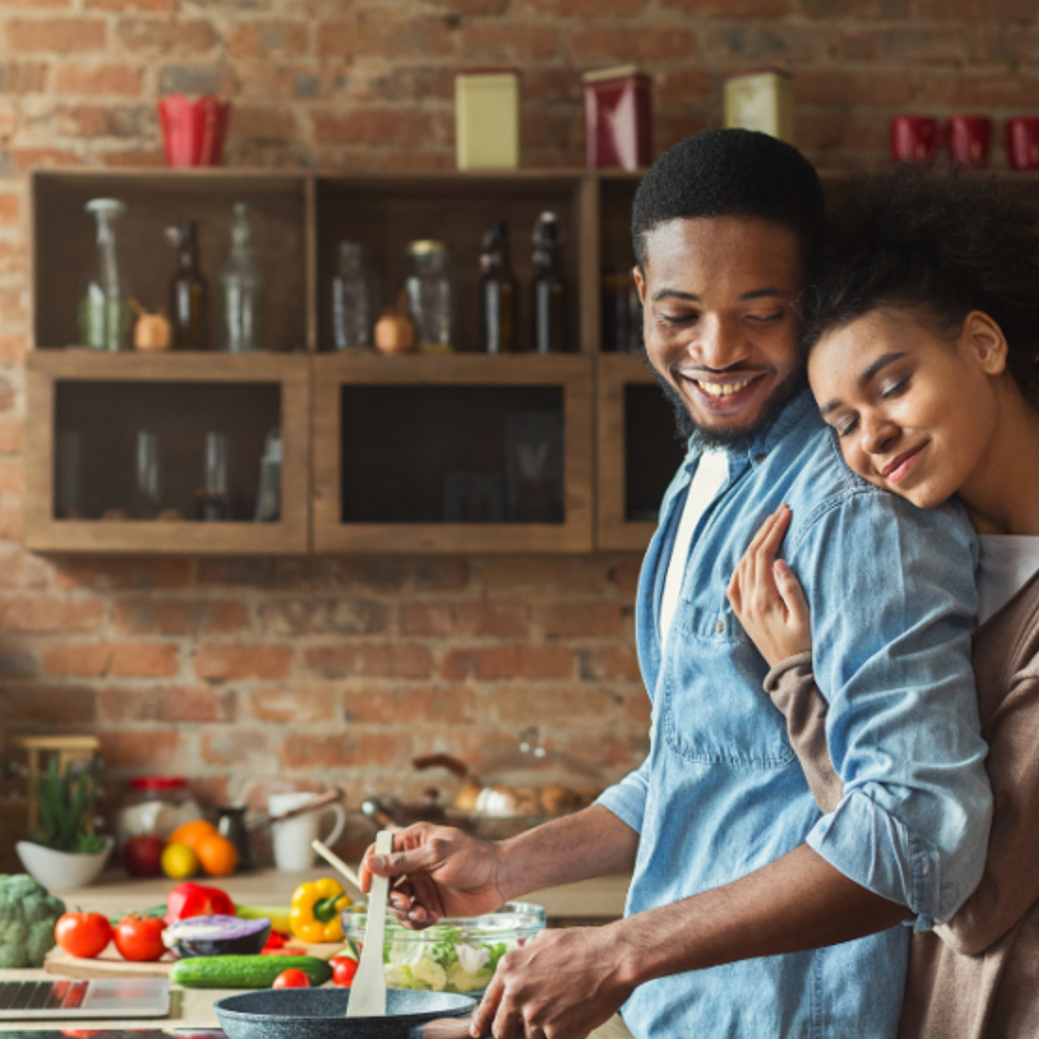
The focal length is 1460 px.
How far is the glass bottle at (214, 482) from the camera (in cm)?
292.8
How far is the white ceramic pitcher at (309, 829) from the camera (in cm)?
296.9
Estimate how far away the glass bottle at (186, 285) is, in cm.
298.4
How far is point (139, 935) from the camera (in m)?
2.029
